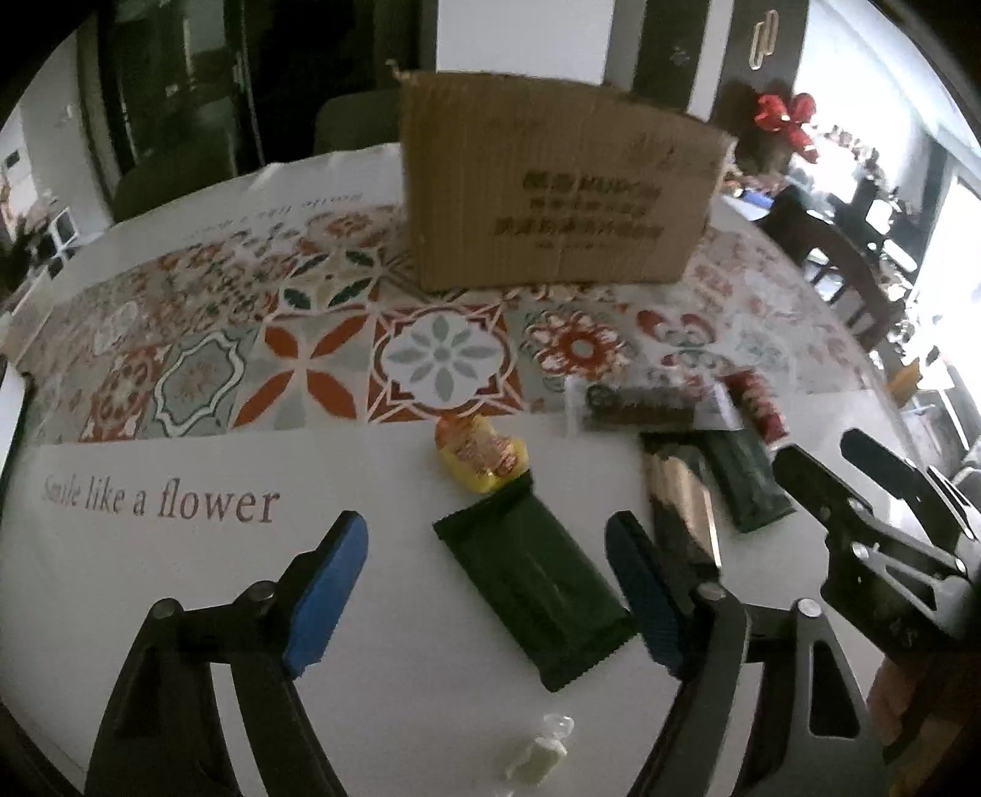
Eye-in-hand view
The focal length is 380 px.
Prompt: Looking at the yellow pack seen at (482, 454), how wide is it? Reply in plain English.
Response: The real-world width of the yellow pack seen at (482, 454) is close to 0.031 m.

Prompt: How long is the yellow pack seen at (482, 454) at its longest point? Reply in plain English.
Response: Taking its longest dimension, the yellow pack seen at (482, 454) measures about 0.047 m.

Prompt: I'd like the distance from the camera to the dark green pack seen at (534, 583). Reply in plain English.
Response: The range from the camera to the dark green pack seen at (534, 583) is 0.147 m.

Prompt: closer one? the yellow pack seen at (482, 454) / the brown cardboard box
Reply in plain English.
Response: Out of the yellow pack seen at (482, 454) and the brown cardboard box, closest to the camera is the yellow pack.

